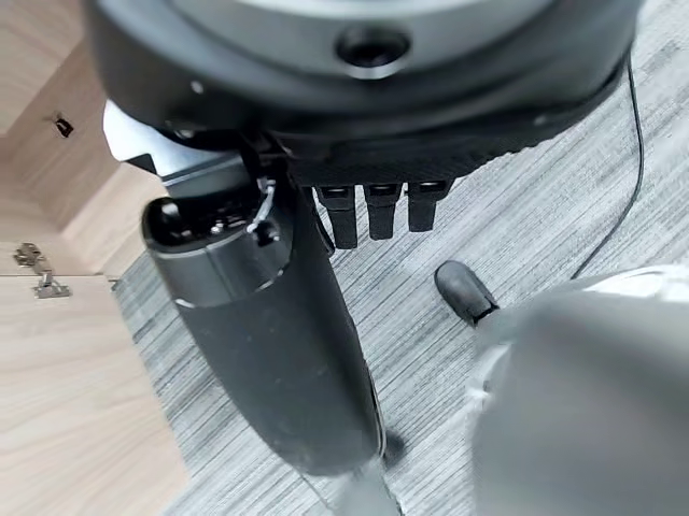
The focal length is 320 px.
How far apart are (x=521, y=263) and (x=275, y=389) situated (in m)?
0.59

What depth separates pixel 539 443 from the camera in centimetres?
16.7

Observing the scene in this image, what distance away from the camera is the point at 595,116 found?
0.54m

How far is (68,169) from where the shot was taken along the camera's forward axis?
553mm

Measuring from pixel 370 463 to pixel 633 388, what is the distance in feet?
0.48

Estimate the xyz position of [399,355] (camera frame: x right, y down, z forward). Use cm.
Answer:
(10.2, 16.0, 59.1)

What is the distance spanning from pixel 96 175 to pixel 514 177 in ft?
2.35

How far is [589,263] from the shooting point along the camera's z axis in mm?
546

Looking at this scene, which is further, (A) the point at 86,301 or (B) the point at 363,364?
(A) the point at 86,301

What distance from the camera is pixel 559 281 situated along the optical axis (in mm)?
553

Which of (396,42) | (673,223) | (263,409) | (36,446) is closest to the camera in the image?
(396,42)

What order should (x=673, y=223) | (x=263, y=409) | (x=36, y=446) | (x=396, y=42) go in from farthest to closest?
1. (x=673, y=223)
2. (x=36, y=446)
3. (x=263, y=409)
4. (x=396, y=42)

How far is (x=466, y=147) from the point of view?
0.06 m

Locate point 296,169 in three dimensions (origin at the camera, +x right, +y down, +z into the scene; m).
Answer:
(-0.010, -0.022, 0.071)

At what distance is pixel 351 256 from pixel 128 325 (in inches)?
18.00

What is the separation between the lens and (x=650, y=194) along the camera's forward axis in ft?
1.74

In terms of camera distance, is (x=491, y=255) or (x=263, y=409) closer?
(x=263, y=409)

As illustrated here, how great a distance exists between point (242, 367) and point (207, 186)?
36 mm

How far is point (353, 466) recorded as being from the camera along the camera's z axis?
0.272 ft

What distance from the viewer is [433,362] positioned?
582 mm

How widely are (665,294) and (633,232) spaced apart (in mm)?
449

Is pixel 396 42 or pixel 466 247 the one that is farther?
pixel 466 247

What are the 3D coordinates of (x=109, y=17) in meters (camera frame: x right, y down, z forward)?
(-0.032, -0.034, 0.043)
